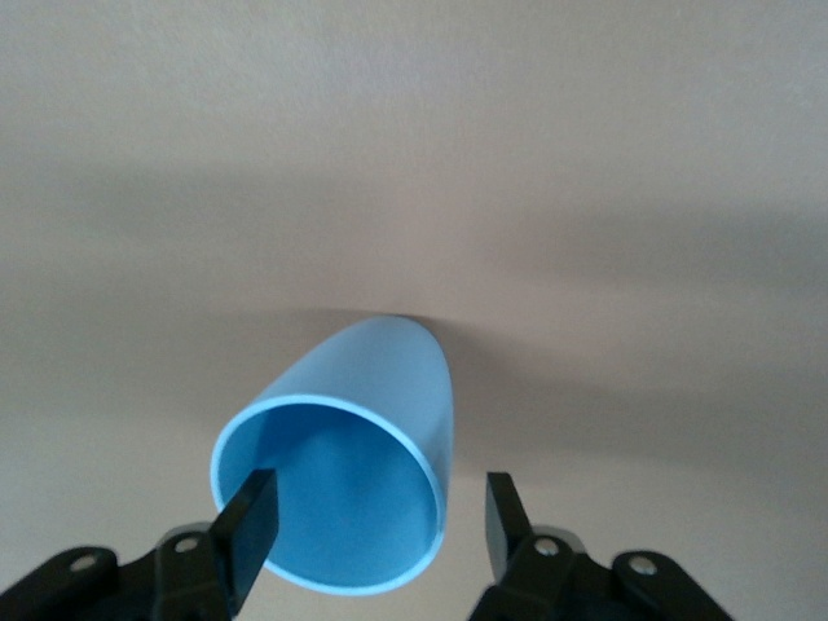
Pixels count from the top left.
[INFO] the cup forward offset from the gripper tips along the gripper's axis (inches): 2.1
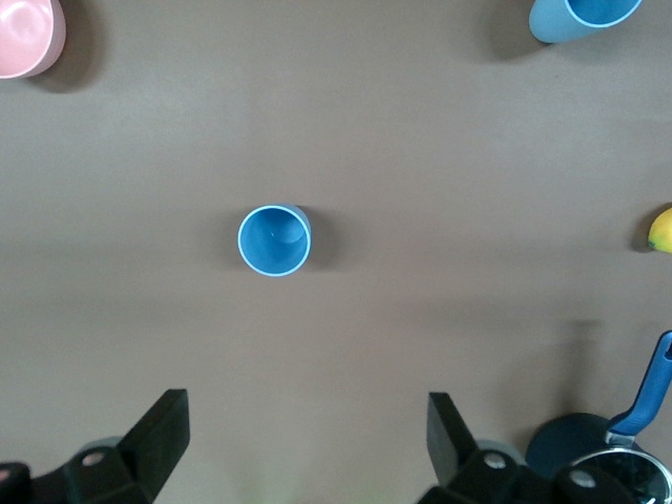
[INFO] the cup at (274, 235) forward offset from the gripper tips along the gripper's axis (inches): 15.1
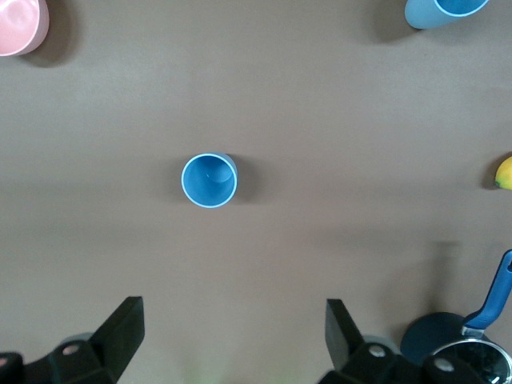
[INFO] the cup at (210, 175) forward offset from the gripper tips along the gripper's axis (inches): 15.1
